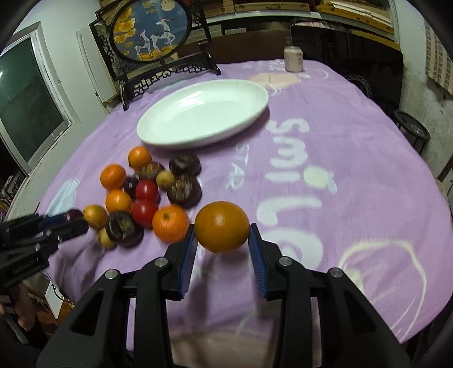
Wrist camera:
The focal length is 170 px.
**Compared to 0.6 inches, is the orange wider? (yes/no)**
yes

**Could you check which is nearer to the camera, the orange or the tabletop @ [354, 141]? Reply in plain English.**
The orange, it seems.

